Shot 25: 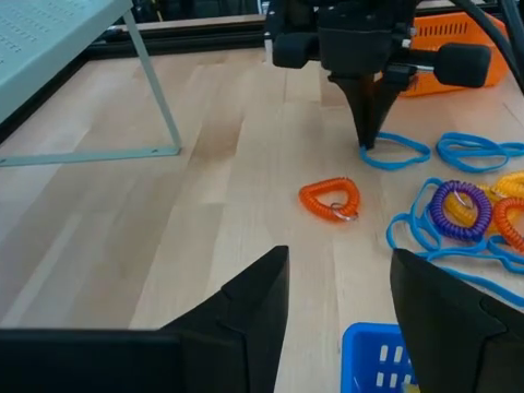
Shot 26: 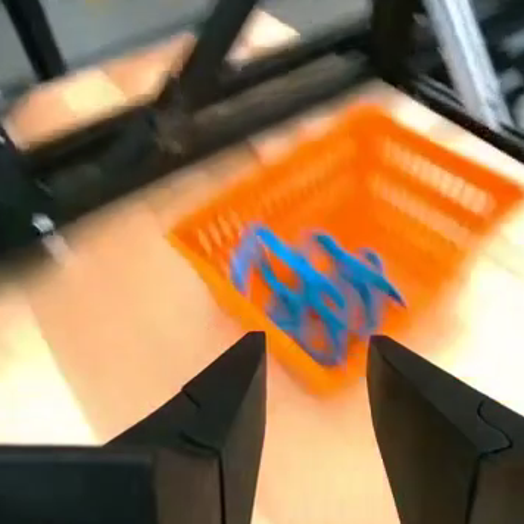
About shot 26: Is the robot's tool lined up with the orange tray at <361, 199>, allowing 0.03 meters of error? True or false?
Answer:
False
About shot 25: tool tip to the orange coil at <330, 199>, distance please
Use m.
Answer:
About 0.204 meters
